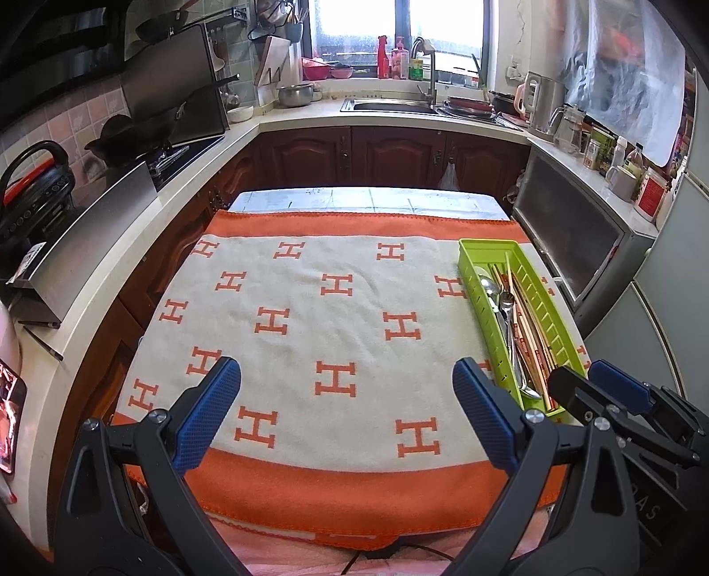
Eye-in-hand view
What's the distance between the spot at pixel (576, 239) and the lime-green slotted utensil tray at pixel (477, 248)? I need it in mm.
538 millimeters
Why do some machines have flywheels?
A flywheel stores rotational energy, which helps keep a machine's speed steady.
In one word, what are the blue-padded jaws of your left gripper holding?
Nothing
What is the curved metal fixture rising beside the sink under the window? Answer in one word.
Faucet
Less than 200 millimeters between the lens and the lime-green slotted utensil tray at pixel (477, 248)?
No
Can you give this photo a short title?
Robot Grippers in a Home Kitchen
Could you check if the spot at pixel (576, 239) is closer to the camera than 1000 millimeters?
Yes
